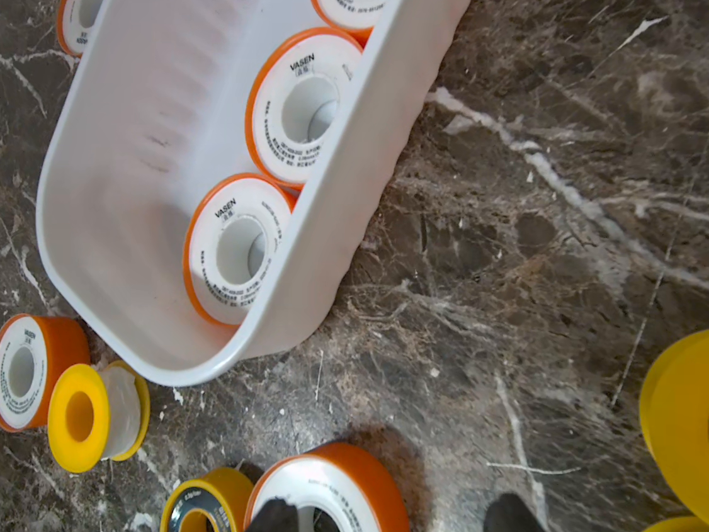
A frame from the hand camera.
1. If the gripper swept sideways toward the orange spool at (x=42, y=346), which of its sides, left or right, would the gripper reach first, as seen from the camera?
Options: right | left
right
2. The white storage box at (x=206, y=2) sits toward which compass direction, east or west, if this photo was taken with the camera level and looking north?
Options: west | east
west
